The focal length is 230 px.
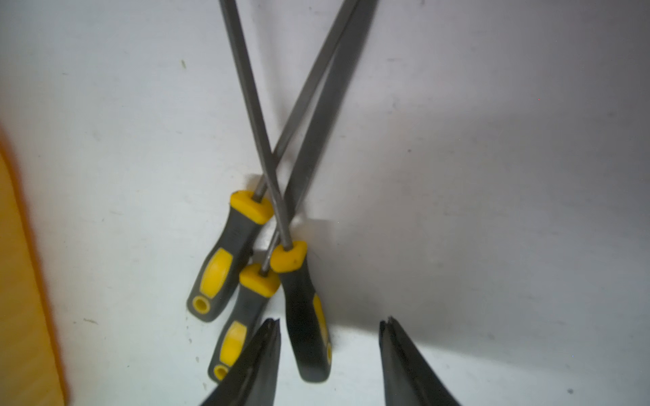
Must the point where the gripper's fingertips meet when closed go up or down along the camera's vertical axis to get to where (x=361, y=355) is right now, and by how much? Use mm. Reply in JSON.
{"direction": "down", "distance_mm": 18}

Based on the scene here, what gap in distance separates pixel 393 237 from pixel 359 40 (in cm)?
6.6

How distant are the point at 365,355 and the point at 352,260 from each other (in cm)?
4.7

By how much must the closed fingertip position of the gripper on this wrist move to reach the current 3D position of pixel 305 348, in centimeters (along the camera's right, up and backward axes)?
(-0.9, -0.7, 0.0)

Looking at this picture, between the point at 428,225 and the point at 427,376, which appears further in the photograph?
the point at 428,225

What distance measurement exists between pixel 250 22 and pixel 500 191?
0.104 m

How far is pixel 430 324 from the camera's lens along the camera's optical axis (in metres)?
0.098

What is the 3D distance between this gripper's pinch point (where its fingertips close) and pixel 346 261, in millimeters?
28

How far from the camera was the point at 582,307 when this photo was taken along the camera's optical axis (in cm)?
8.5

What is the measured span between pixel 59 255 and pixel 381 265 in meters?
0.173

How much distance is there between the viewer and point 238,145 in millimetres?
92

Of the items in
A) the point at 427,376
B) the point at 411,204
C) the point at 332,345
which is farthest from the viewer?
the point at 332,345

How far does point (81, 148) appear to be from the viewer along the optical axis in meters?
0.105

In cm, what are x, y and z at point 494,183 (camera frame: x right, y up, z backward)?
(5.9, 0.6, -8.0)

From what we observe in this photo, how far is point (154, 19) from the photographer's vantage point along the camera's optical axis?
85 millimetres

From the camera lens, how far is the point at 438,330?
0.321 feet

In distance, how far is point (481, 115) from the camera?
7.5 cm

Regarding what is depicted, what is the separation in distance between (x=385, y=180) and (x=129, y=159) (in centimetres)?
11.2

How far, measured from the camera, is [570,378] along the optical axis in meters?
0.093

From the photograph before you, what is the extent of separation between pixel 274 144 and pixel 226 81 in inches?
1.09

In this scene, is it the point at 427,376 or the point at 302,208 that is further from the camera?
the point at 302,208

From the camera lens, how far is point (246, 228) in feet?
0.292

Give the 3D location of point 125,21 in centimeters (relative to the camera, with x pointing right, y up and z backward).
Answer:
(-7.7, 6.4, -8.7)

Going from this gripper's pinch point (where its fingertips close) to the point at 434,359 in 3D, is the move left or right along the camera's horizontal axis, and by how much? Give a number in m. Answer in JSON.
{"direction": "right", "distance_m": 0.048}

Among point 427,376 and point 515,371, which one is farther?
point 515,371

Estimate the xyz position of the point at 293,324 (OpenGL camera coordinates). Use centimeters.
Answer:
(-1.3, -4.7, -9.4)

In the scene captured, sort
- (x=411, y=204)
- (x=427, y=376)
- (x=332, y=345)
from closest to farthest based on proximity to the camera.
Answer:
(x=427, y=376)
(x=411, y=204)
(x=332, y=345)
